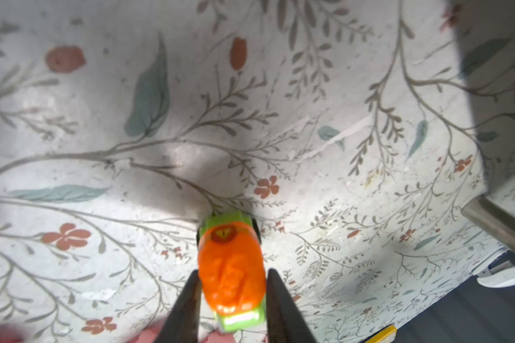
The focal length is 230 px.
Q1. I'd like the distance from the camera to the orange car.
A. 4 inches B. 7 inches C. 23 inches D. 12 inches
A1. A. 4 inches

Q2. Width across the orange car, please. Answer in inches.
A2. 1 inch

